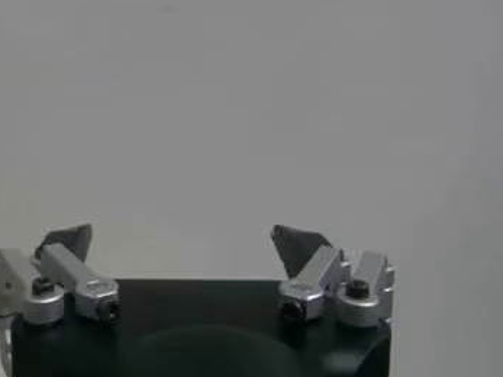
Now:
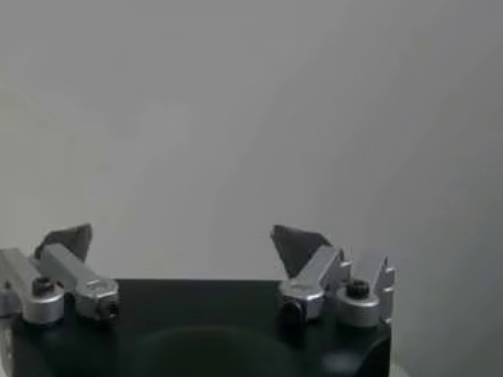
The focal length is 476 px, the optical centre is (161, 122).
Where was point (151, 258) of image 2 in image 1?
out of view
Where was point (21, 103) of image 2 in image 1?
[176, 247]
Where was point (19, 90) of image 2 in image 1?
[173, 233]
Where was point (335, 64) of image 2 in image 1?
out of view
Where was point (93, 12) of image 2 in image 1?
[240, 148]
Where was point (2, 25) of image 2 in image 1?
[149, 169]
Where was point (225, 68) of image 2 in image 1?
[397, 197]
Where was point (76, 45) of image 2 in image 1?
[226, 184]
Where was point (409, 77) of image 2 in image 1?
out of view
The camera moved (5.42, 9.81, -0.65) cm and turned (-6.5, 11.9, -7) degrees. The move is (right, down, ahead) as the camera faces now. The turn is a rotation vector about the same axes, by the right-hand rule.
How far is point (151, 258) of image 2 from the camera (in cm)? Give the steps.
Match in image 1: out of view, so can't triangulate
Depth by eye: about 53.9 cm
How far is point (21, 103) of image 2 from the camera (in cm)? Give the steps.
Match in image 1: (176, 247)
Lens distortion: small
Corrected for the turn = (176, 247) rotated by (6.5, -11.9, 7) degrees = (65, 187)
Disparity in y = 187 - 103 = 84 px
Pixels from centre = 187 - 122 = 65 px
Depth = (focal length * move down - pixels from centre * move ahead) / disparity = (476 * 9.81 - 65 * (-0.65)) / 84 = (4669.56 - (-42.25)) / 84 = 4711.81 / 84 = 56.1 cm
